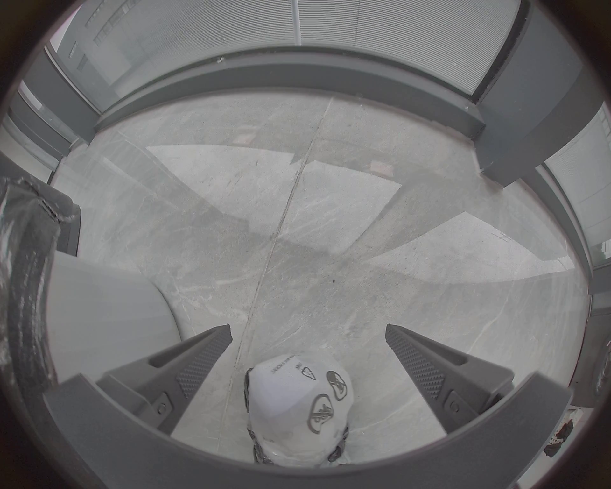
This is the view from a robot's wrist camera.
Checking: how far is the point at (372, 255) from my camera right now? 17.6 centimetres from the camera.
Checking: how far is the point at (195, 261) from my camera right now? 18.4 centimetres from the camera.
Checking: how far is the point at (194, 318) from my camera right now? 16.5 centimetres from the camera.
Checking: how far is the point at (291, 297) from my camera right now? 17.2 centimetres from the camera.
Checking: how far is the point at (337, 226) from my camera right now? 18.5 centimetres from the camera.
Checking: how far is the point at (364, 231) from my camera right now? 18.2 centimetres from the camera.
